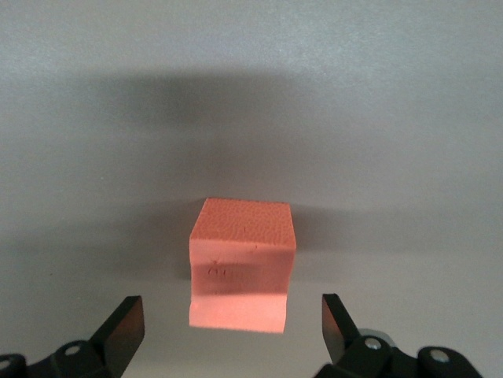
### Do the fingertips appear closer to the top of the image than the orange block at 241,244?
no

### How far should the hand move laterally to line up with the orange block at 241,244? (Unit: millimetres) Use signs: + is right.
4

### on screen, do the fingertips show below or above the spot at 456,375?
above

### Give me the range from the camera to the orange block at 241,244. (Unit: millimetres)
167

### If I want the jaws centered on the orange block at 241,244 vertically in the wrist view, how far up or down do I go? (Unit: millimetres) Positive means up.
29

